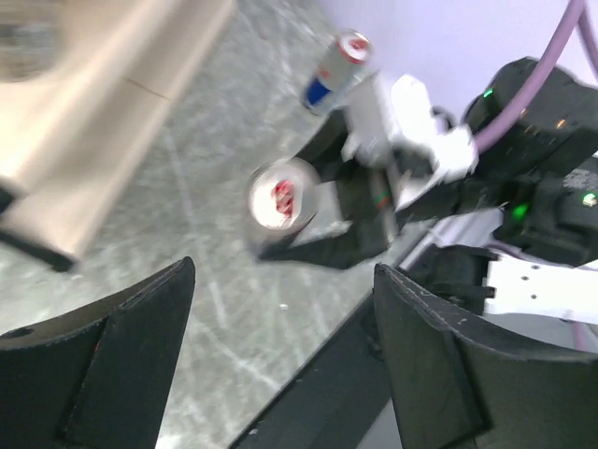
> Is my hand nearer to the can seen at (348, 55) or to the bottom tier seen at (52, 224)?
The bottom tier.
